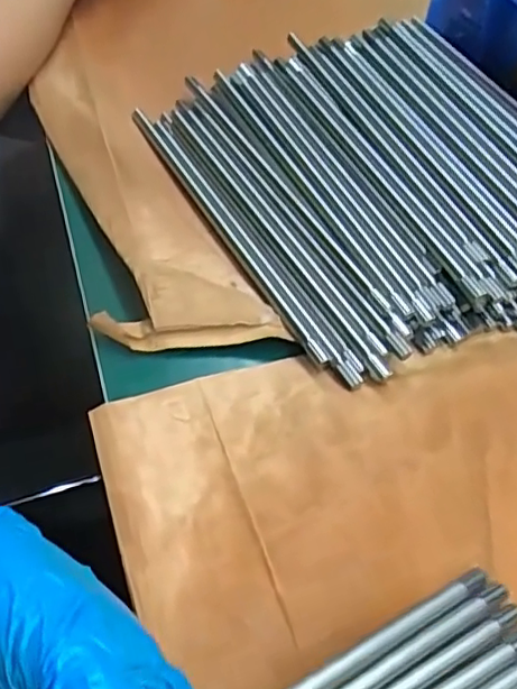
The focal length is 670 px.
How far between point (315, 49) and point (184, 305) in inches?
9.18

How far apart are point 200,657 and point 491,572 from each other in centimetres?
12.7

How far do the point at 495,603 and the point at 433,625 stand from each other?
0.031 meters

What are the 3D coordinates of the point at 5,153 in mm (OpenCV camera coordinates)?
(-267, -201, 683)

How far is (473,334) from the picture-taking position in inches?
14.48

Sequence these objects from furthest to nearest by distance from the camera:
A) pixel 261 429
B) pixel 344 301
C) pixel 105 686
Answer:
pixel 344 301 → pixel 261 429 → pixel 105 686

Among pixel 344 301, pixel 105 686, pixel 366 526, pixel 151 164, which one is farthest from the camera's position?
pixel 151 164

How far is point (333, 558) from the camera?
0.286 m

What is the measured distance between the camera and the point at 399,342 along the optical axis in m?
0.336

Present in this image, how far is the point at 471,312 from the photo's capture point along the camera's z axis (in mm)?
368

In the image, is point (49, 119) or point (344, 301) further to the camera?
point (49, 119)

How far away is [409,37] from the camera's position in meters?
0.477

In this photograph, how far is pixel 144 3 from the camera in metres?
0.550

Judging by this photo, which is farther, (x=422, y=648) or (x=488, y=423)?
(x=488, y=423)

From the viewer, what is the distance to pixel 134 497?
0.303 meters

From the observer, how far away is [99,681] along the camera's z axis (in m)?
0.180

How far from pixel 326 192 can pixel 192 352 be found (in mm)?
165

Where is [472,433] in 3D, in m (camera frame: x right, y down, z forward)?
(0.099, 0.041, 0.324)

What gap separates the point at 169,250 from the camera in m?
0.371

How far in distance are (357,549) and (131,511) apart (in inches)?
3.89

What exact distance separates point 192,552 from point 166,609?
26mm

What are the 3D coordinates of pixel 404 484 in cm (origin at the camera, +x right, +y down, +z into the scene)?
(6.3, 6.1, 30.3)

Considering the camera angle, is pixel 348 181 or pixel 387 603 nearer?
pixel 387 603
